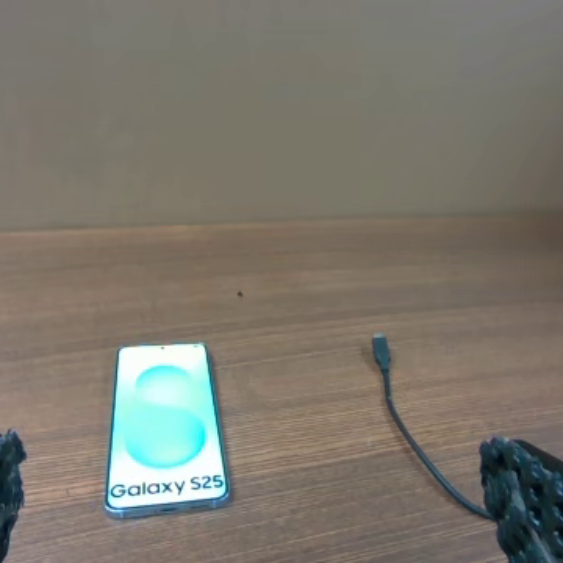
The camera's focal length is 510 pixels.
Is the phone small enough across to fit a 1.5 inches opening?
Nope.
